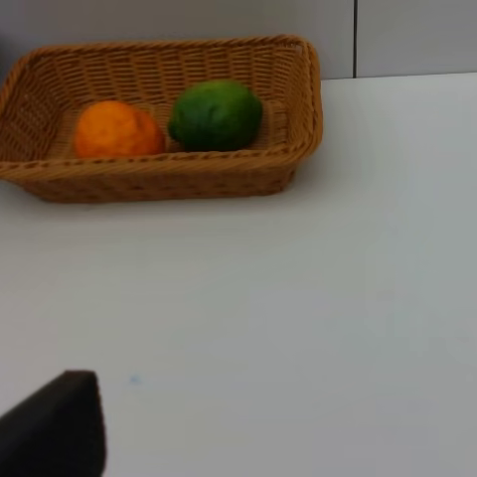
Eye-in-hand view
From where the picture was taken, the light tan basket at [144, 183] is about 521 millimeters away.
The mandarin at [106, 130] lies ahead of the gripper tips, along the gripper axis, by 407 millimeters.
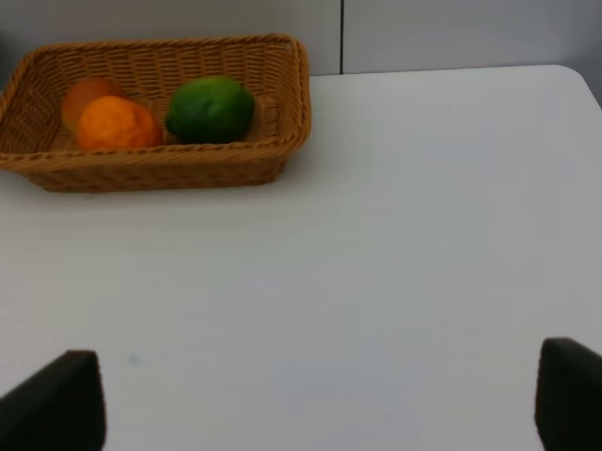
From where the picture was taken, the tan basket at [161, 164] is about 490 millimeters away.
